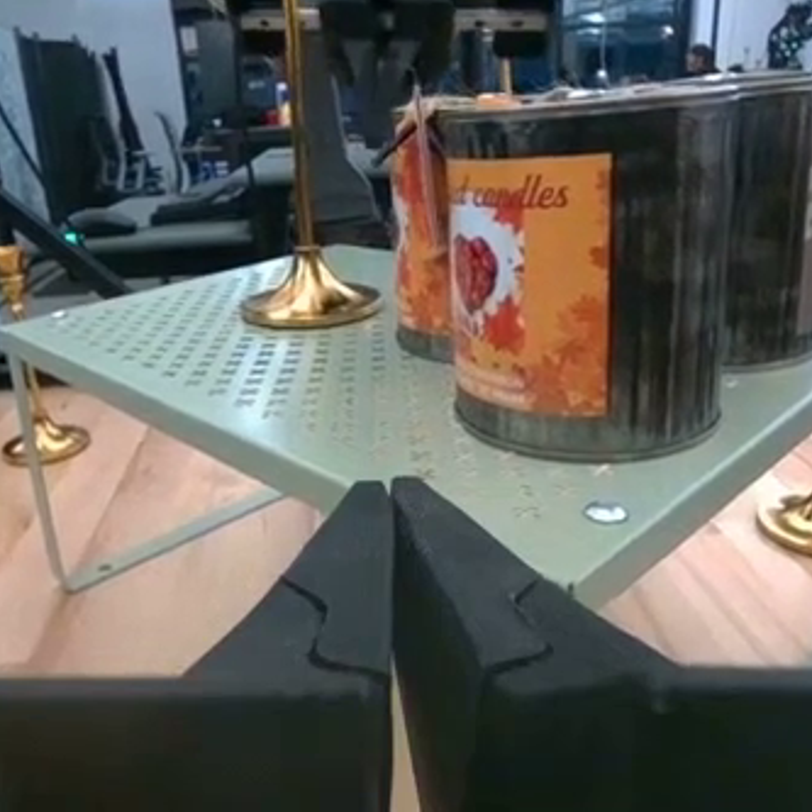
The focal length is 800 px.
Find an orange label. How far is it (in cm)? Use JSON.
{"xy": [527, 203], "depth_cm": 17.0}
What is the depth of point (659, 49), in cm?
347.9
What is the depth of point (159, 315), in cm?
38.2
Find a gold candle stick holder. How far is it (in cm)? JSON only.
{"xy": [798, 518], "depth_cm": 43.7}
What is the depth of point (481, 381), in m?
0.197
